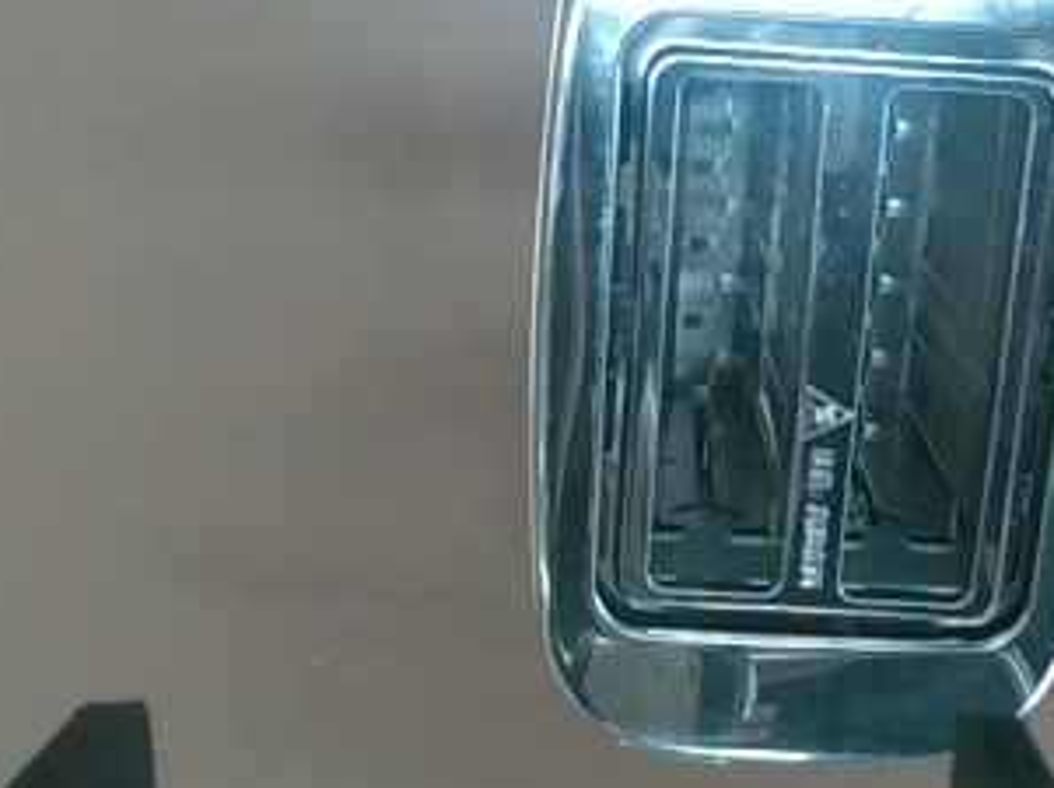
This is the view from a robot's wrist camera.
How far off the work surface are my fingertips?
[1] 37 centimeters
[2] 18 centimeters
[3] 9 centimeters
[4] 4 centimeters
[1] 37 centimeters
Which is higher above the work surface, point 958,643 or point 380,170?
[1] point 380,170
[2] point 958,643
[2] point 958,643
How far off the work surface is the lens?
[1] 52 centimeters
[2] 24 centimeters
[1] 52 centimeters
